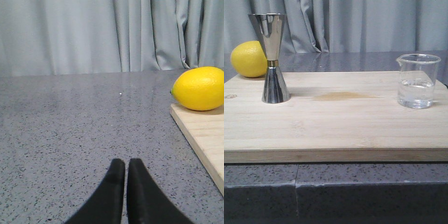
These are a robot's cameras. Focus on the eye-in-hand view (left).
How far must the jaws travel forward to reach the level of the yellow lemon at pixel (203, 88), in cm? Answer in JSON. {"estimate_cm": 22.8}
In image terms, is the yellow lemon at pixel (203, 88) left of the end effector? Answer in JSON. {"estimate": false}
